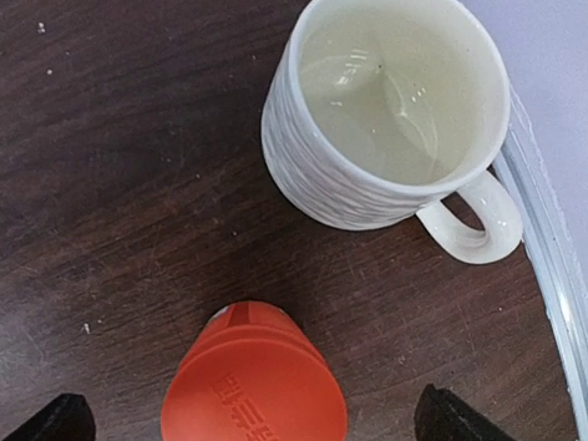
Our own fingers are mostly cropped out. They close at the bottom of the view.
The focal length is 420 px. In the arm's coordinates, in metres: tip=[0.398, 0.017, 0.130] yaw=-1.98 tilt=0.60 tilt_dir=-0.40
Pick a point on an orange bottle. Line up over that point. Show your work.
Orange bottle: pixel (254, 410)
Going straight down, the gripper lands at: (255, 407)
Offset right in the picture ≈ 0.000 m
Offset up in the picture ≈ -0.001 m
Picture right, in the arm's axes = (cos(yaw), sin(yaw)) = (cos(-1.98), sin(-1.98)) = (-0.398, -0.917)
Picture up, in the arm's axes = (-sin(yaw), cos(yaw)) = (0.917, -0.398)
Move = offset right · picture right + offset up · picture up = 0.000 · (-0.398, -0.917) + (-0.001) · (0.917, -0.398) = (-0.001, 0.000) m
Target = tip + move = (0.398, 0.017) + (-0.001, 0.000) = (0.397, 0.017) m
Distance to move = √((-0.001)² + 0.000²) = 0.001 m
Lined up to begin with (within 0.02 m)? 0.001 < 0.02, so yes
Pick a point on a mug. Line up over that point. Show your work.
Mug: pixel (391, 111)
Going straight down, the gripper lands at: (255, 407)
Offset right in the picture ≈ 0.078 m
Offset up in the picture ≈ 0.123 m
Picture right, in the arm's axes = (cos(yaw), sin(yaw)) = (cos(-1.98), sin(-1.98)) = (-0.398, -0.917)
Picture up, in the arm's axes = (-sin(yaw), cos(yaw)) = (0.917, -0.398)
Move = offset right · picture right + offset up · picture up = 0.078 · (-0.398, -0.917) + 0.123 · (0.917, -0.398) = (0.082, -0.120) m
Target = tip + move = (0.398, 0.017) + (0.082, -0.120) = (0.480, -0.103) m
Distance to move = √(0.082² + (-0.120)²) = 0.145 m
Lined up to begin with (within 0.02 m)? 0.145 ≥ 0.02, so no
